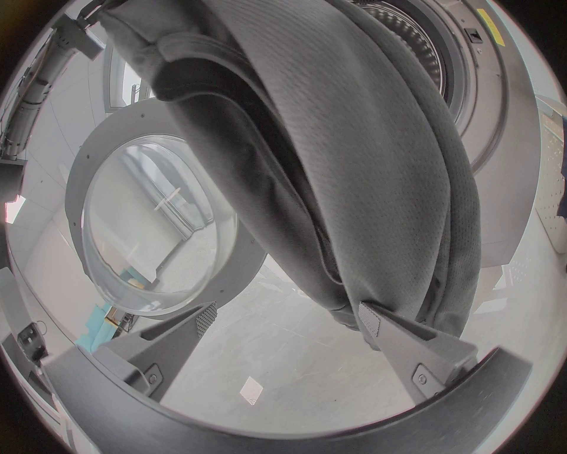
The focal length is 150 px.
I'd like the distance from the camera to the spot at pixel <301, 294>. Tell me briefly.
Estimated at 0.501 meters.
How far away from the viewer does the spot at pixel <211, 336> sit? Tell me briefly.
0.563 meters from the camera.
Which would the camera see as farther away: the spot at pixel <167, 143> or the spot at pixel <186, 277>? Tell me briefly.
Probably the spot at pixel <186, 277>.
